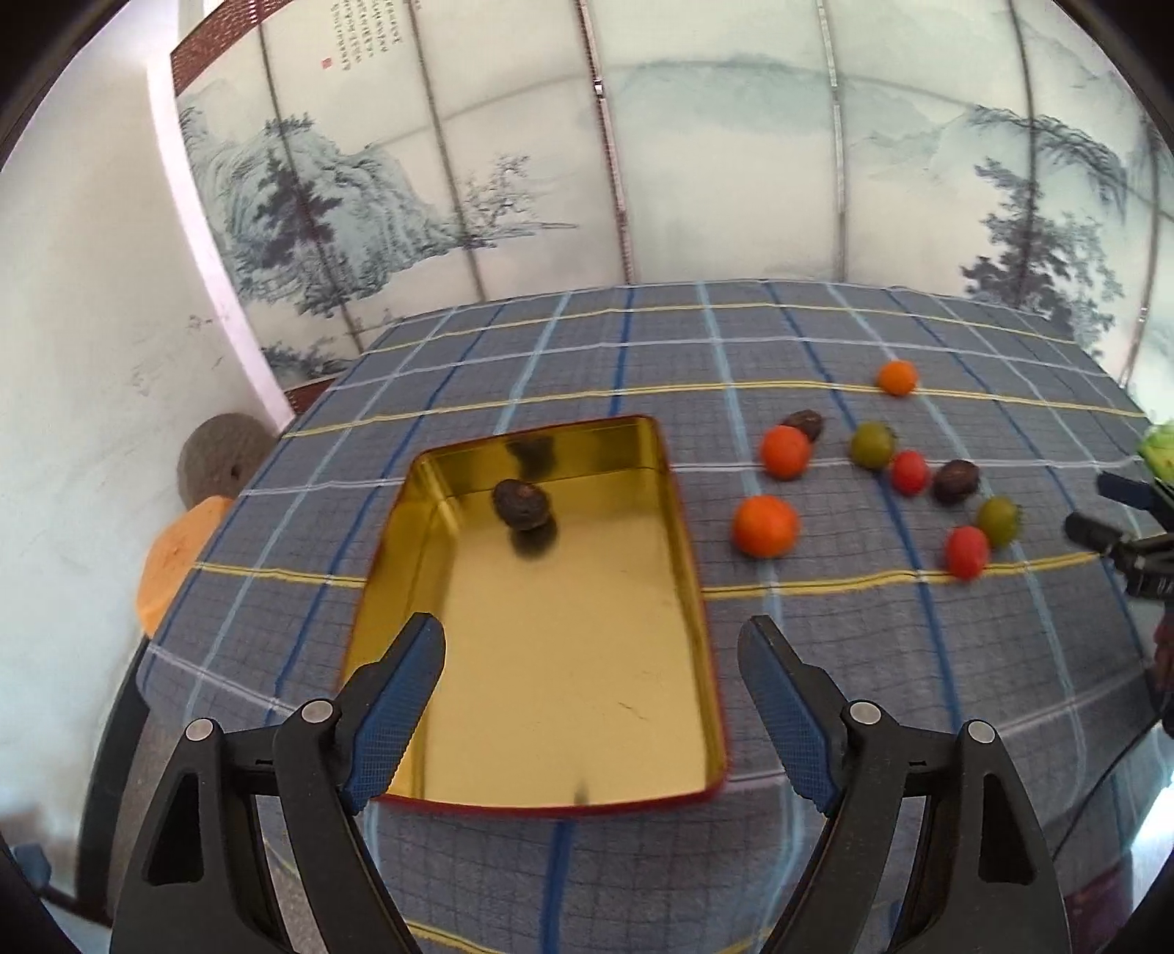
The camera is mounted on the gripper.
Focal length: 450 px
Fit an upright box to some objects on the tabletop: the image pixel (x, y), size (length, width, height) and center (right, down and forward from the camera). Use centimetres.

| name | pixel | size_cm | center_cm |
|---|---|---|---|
| orange fruit | [764, 527] | [4.0, 2.9, 3.0] | [10.5, 3.3, 24.7] |

